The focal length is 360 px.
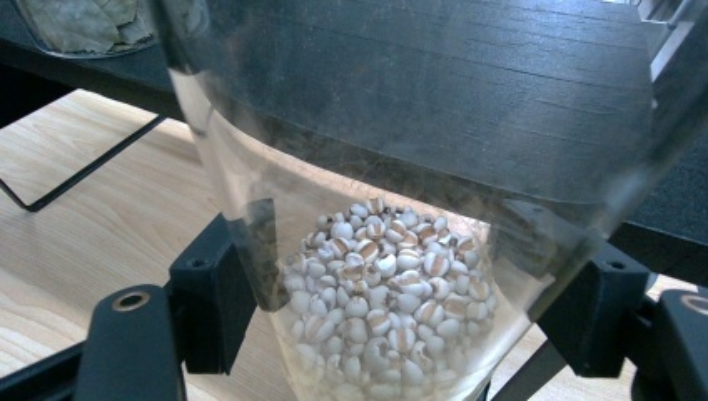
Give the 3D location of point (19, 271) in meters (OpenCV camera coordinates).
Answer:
(-0.305, 0.065, 0.329)

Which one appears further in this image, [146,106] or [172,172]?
[172,172]

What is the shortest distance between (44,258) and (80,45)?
0.28m

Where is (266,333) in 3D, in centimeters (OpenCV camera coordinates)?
(-7.1, 10.9, 29.6)

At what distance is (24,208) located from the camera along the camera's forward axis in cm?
37.0

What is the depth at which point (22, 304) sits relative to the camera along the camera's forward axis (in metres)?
0.31

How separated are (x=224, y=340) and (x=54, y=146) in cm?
52.2

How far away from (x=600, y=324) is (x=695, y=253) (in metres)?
0.06

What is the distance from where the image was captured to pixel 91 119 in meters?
0.49

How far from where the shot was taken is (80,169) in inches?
16.64

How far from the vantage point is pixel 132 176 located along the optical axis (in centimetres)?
41.7

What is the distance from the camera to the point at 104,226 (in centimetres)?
36.6

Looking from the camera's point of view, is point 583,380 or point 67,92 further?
point 67,92

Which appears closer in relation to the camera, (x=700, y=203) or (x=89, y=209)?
(x=700, y=203)

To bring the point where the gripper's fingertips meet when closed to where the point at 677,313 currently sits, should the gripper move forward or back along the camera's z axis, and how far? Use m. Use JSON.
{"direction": "back", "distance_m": 0.053}

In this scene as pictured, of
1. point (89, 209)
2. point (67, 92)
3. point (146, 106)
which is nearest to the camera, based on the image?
point (146, 106)

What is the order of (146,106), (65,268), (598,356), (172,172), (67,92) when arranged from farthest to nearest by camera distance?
(67,92)
(172,172)
(65,268)
(146,106)
(598,356)

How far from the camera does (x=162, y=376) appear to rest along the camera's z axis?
0.05 meters

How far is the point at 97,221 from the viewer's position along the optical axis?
1.215 feet

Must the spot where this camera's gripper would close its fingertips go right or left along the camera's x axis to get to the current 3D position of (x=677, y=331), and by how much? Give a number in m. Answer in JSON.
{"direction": "right", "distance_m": 0.041}

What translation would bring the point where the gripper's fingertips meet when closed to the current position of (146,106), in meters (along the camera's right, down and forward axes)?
(-0.099, -0.047, 0.044)

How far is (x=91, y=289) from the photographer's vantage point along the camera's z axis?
318 mm

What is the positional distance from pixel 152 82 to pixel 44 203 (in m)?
0.34

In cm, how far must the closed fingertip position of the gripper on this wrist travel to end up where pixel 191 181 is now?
35.9

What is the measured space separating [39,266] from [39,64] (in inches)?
9.80

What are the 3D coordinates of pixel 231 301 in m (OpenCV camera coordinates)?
(-0.025, 0.021, 0.075)
